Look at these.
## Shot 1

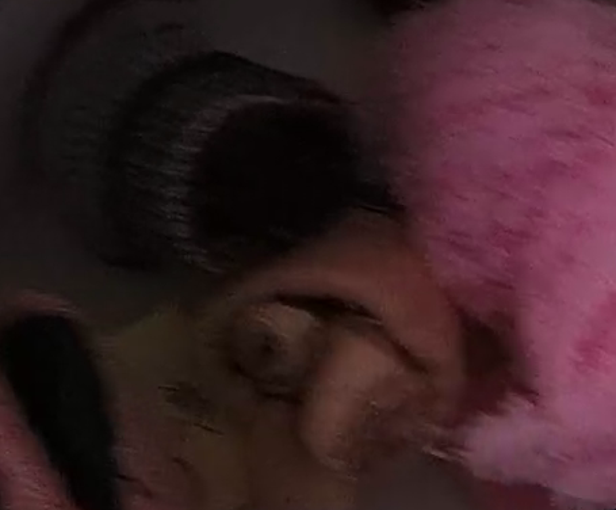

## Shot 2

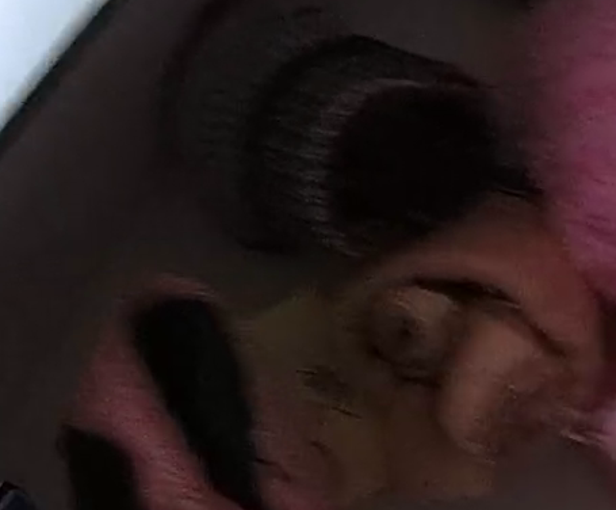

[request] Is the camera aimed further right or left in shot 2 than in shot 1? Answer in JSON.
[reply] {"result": "left"}
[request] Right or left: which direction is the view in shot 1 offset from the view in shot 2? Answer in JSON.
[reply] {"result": "right"}
